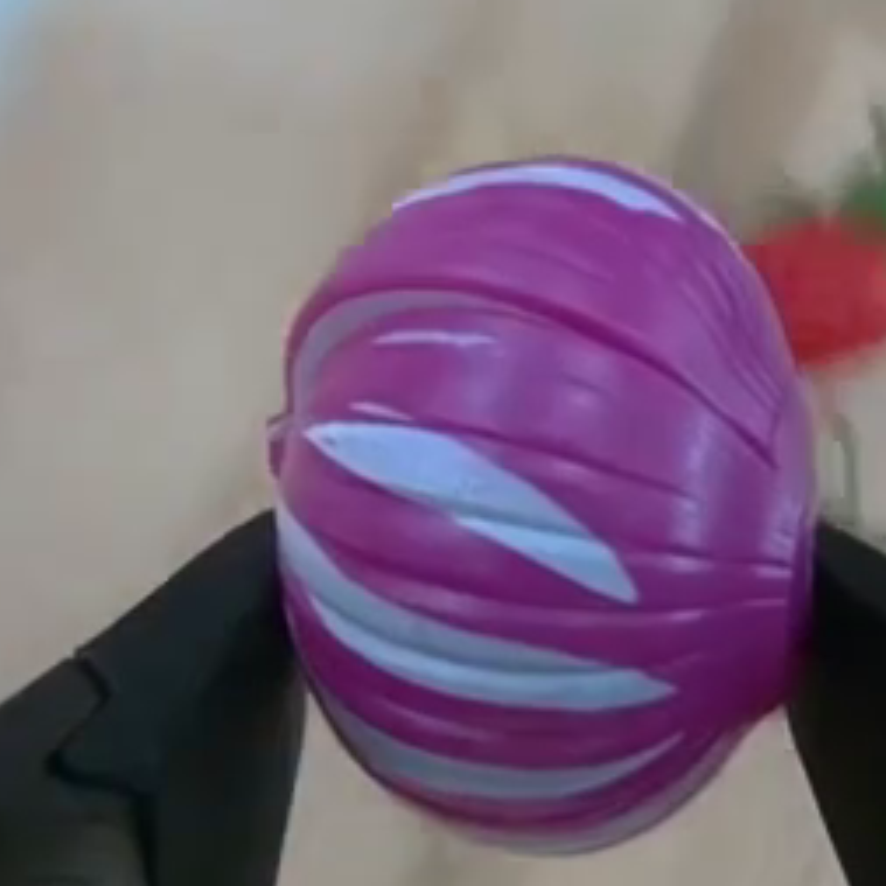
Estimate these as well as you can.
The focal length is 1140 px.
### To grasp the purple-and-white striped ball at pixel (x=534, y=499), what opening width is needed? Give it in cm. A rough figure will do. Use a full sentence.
From the image, the width of the purple-and-white striped ball at pixel (x=534, y=499) is estimated at 4 cm.

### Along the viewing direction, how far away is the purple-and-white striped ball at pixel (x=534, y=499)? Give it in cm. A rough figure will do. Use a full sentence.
The camera sees the purple-and-white striped ball at pixel (x=534, y=499) at a depth of 7 cm.

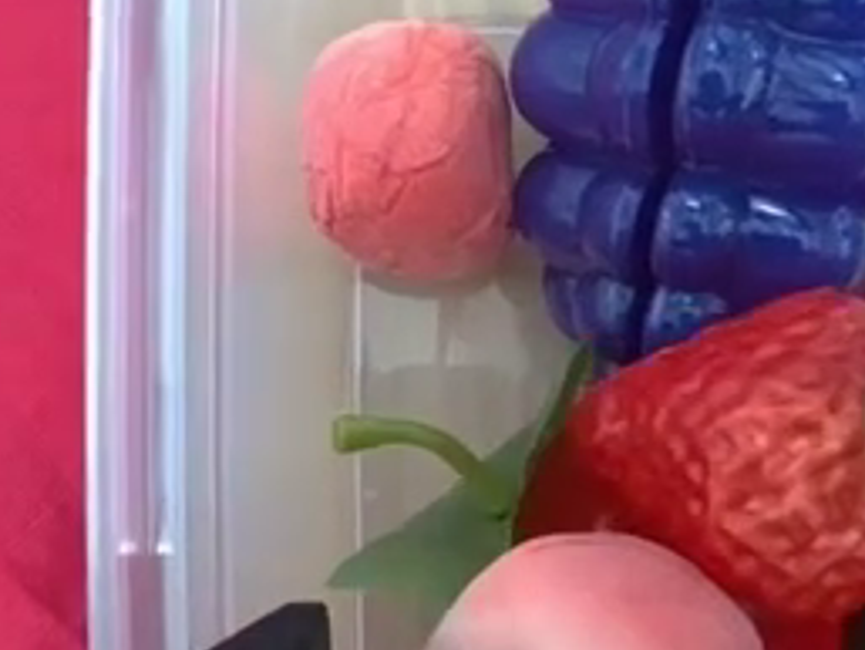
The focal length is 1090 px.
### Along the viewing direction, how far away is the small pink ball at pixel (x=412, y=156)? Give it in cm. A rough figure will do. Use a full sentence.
The camera sees the small pink ball at pixel (x=412, y=156) at a depth of 12 cm.

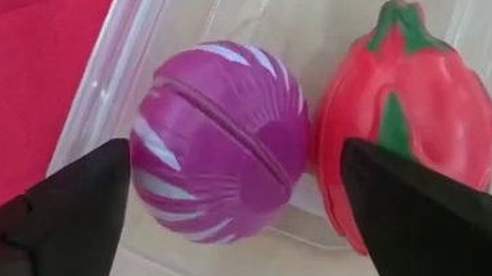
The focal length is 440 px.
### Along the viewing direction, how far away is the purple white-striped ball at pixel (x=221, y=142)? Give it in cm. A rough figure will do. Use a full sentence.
The camera sees the purple white-striped ball at pixel (x=221, y=142) at a depth of 10 cm.

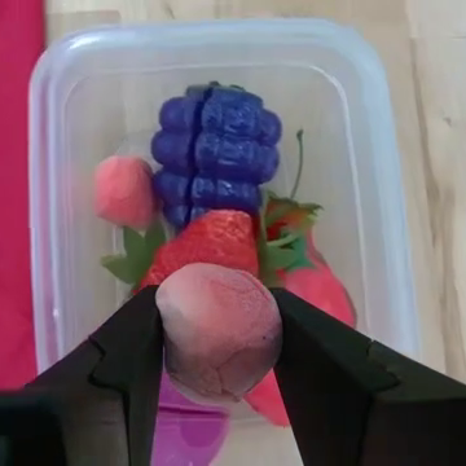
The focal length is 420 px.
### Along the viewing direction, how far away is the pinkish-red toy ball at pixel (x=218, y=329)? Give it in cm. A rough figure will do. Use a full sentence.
The camera sees the pinkish-red toy ball at pixel (x=218, y=329) at a depth of 9 cm.

